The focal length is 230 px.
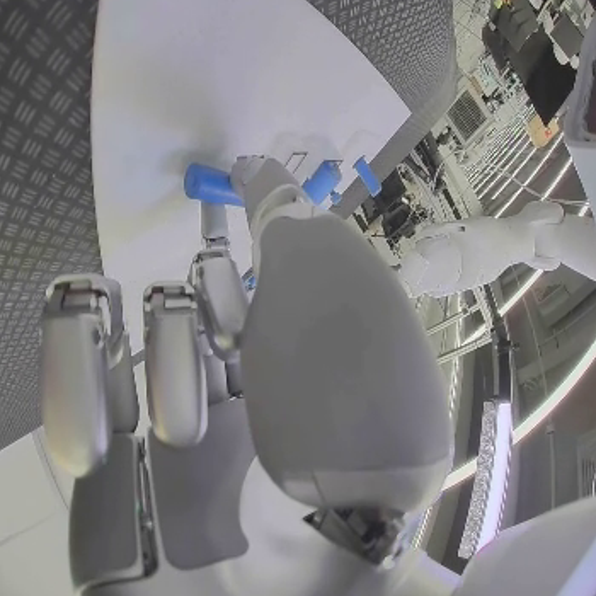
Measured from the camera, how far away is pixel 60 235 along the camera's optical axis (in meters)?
0.070

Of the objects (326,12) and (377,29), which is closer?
(326,12)

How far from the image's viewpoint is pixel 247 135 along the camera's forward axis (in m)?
0.110

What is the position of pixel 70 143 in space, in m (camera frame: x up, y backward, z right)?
(0.042, -0.047, -0.081)

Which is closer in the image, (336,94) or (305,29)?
(305,29)

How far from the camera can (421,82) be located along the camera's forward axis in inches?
8.36

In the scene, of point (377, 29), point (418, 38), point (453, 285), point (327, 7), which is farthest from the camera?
point (453, 285)

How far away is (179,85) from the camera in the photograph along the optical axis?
0.062 metres

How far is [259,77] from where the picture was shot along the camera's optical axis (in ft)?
0.273

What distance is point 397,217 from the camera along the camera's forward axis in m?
1.707

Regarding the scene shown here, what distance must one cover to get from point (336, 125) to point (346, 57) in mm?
60

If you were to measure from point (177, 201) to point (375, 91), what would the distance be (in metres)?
0.177

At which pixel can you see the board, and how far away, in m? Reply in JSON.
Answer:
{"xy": [189, 41], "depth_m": 0.051}

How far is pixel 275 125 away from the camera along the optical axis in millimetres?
118

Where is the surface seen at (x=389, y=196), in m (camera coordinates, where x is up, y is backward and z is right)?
(0.623, -1.692, 0.743)

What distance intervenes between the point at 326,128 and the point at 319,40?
0.249 feet

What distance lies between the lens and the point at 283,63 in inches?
3.33

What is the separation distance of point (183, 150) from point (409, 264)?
405mm
